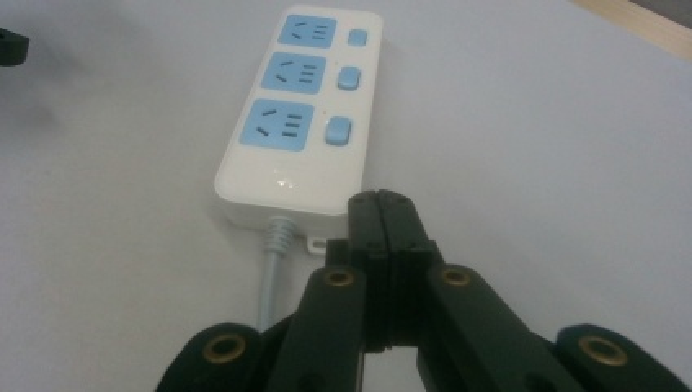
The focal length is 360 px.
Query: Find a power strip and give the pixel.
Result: <297, 123>
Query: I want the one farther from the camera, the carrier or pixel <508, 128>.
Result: I can't find the carrier in this picture.
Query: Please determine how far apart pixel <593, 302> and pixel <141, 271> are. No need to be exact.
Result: approx. 225 mm
